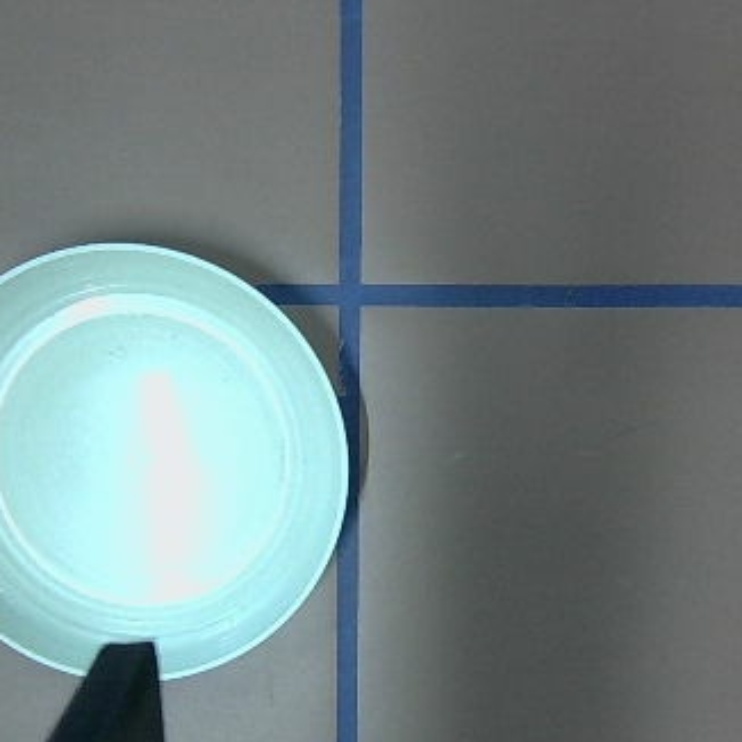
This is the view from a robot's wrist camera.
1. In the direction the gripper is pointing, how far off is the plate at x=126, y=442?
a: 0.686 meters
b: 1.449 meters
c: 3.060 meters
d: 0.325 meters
d
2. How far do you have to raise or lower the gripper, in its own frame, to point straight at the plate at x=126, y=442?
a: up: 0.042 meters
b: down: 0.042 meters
b
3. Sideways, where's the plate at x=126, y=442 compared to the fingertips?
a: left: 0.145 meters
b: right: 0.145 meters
a
